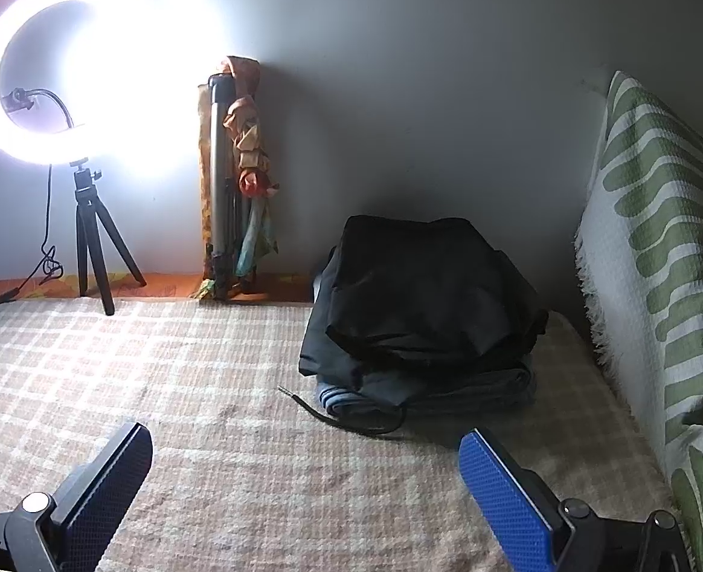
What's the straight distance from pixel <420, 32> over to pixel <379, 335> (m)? ~0.386 m
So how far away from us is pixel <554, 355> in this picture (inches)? ~17.8 in
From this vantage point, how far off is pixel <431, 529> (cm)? ~25.0 cm
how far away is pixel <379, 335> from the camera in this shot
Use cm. ~32.1 cm
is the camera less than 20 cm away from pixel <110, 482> yep
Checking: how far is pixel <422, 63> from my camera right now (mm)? ~425 mm
